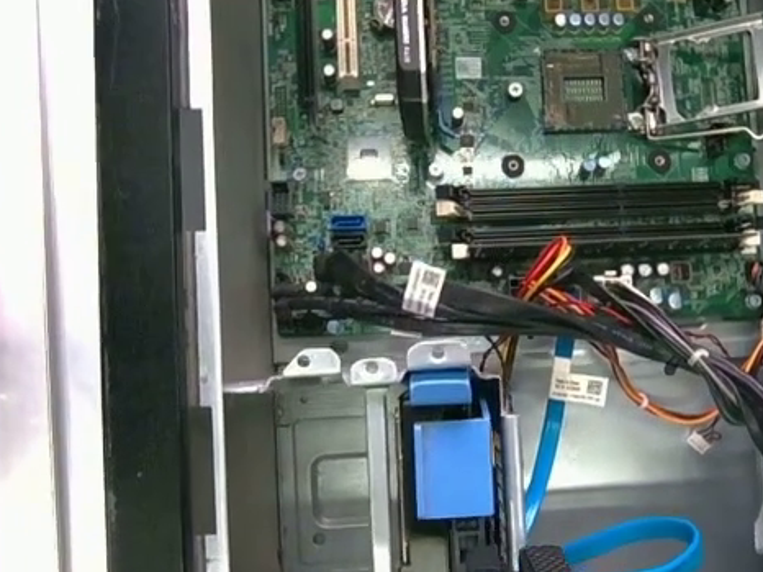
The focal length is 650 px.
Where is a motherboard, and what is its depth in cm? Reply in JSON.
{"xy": [467, 89], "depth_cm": 32.5}
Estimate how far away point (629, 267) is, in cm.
31.1
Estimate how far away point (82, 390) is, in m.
0.326
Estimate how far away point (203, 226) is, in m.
0.165
